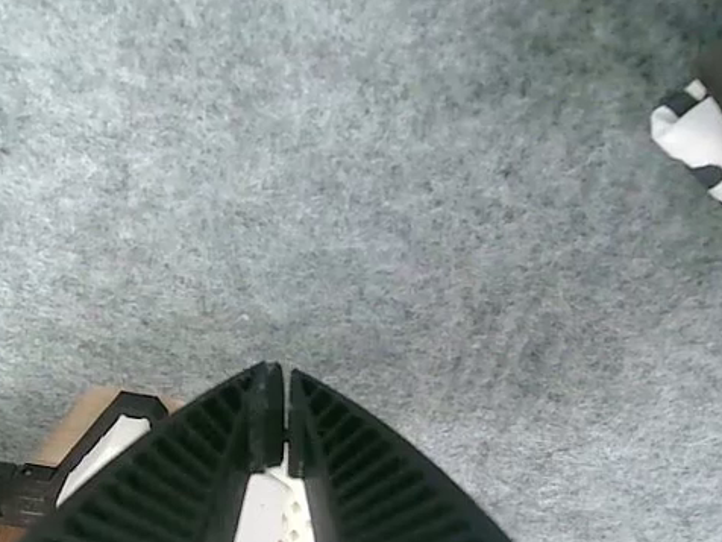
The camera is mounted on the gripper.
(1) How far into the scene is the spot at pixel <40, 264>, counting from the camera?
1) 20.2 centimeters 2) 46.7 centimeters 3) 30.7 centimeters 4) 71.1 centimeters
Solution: 1
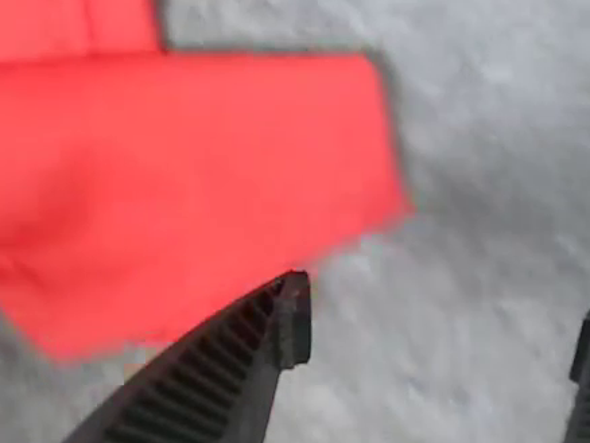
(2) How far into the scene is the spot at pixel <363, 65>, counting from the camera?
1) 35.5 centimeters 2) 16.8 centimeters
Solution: 2
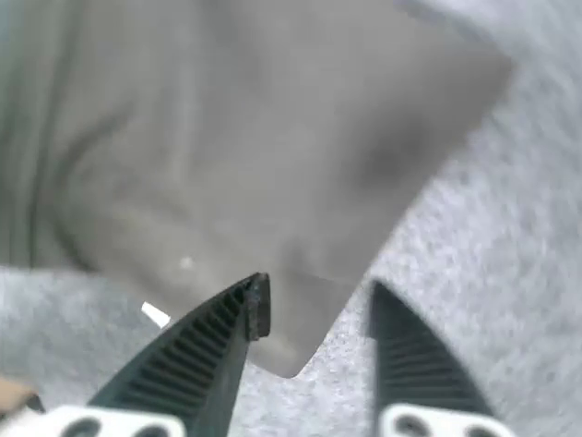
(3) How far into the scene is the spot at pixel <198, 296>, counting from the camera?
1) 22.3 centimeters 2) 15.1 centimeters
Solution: 1
